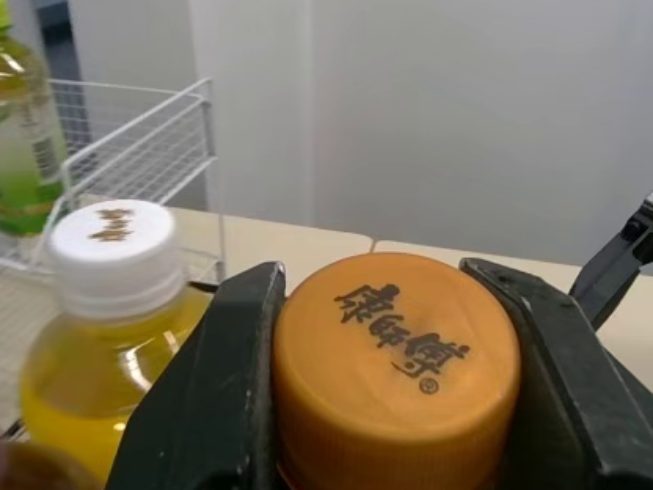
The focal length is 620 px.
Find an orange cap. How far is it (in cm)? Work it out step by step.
Position in the image: (397, 360)
Edges: (275, 394), (515, 394)
Size in the image = 515 − 275 = 240 px
Real size ≈ 2.7 cm
Depth = focal length × real size / size in the image = 620 × 2.7 / 240 = 7.0 cm
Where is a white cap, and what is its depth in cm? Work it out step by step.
Position in the image: (115, 250)
Edges: (55, 272), (178, 247)
Size in the image = √((178 − 55)² + (272 − 247)²) = 126 px
Real size ≈ 2.9 cm
Depth = focal length × real size / size in the image = 620 × 2.9 / 126 = 14.3 cm
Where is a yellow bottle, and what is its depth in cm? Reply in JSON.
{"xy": [132, 310], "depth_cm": 14.7}
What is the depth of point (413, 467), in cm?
6.5
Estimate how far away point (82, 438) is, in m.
0.147
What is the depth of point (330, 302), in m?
0.080
